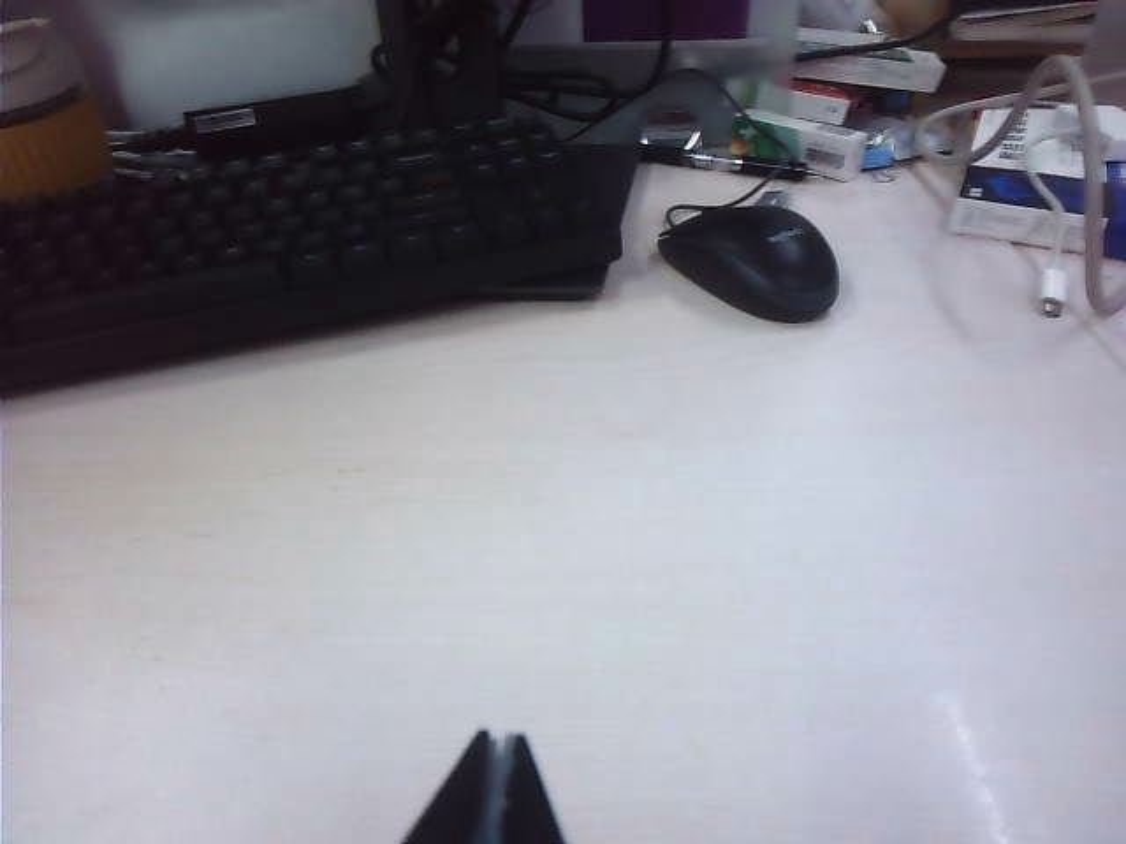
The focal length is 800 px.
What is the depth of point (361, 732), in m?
0.230
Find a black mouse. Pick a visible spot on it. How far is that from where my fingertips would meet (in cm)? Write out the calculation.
Where the fingertips would meet: pixel (499, 744), depth ≈ 9.5 cm
Black mouse: pixel (757, 255), depth ≈ 39.3 cm
Ahead = object depth − fingertip depth = 39.3 − 9.5 = 29.8 cm
Right of the fingertips ≈ 9.7 cm
Down from the fingertips ≈ -12.1 cm
Distance = √(ahead² + right² + down²) = √(29.8² + 9.7² + (-12.1)²) = 33.6 cm
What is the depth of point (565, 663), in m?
0.245
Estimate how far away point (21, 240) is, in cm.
39.4
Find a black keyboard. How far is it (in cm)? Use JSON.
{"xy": [201, 259], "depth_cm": 38.4}
